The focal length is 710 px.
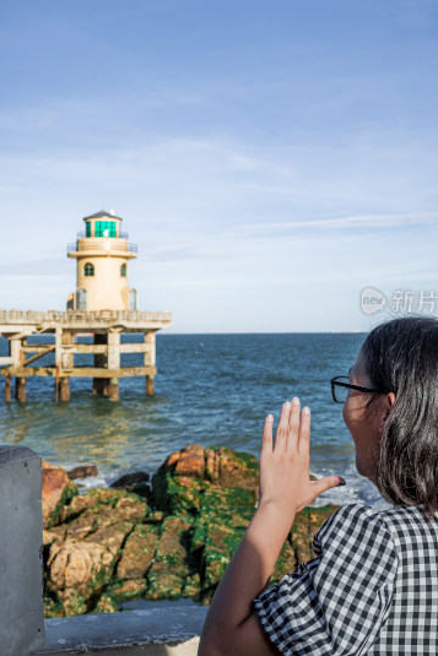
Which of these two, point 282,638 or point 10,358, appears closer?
point 282,638

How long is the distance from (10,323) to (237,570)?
27906 millimetres

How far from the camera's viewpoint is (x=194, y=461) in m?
12.2

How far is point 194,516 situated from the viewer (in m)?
9.25

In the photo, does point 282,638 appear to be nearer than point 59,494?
Yes

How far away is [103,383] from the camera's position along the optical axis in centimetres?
3552

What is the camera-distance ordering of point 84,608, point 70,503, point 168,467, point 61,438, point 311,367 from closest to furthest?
1. point 84,608
2. point 70,503
3. point 168,467
4. point 61,438
5. point 311,367

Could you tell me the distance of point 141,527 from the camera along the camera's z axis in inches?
317

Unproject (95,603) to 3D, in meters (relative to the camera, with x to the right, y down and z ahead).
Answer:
(-1.15, 2.56, 6.72)

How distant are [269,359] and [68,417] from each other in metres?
40.4

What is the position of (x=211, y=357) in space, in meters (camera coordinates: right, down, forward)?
(-0.78, 3.15, 75.57)

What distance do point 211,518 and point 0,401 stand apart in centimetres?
2632

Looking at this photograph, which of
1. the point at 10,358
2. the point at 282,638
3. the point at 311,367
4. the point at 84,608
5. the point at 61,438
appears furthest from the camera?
the point at 311,367

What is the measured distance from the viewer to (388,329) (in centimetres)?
145

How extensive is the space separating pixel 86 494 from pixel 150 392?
2392cm

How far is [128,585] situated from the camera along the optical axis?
6923mm

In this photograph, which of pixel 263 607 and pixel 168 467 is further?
pixel 168 467

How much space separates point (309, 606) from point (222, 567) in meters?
6.26

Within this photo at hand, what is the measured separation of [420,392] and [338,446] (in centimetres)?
1786

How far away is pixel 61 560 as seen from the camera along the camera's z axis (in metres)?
6.97

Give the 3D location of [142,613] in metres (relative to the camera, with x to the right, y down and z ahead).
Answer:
(-0.21, 0.80, 2.03)

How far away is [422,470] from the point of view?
132 cm

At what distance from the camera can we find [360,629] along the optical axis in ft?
3.82
